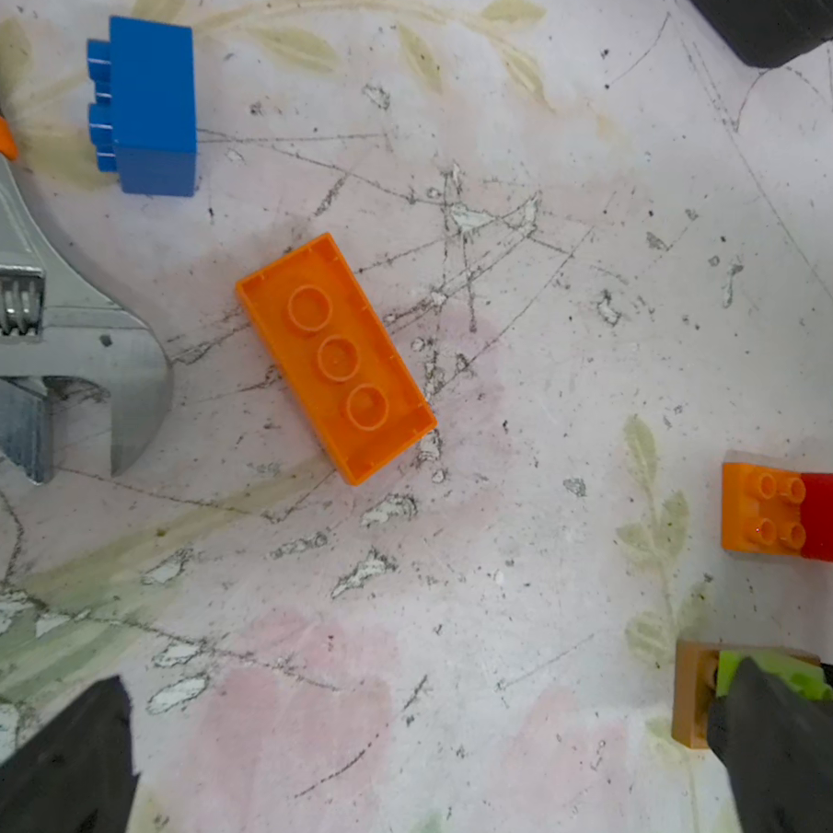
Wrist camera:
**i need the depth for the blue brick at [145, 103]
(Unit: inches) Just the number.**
6.0

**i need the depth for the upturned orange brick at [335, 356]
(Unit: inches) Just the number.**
7.2

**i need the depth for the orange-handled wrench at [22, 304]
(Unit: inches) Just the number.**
6.1

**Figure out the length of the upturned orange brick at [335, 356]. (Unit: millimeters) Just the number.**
64

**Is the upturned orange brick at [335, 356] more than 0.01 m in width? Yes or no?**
yes

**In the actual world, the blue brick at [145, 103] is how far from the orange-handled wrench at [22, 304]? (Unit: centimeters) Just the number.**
5.6

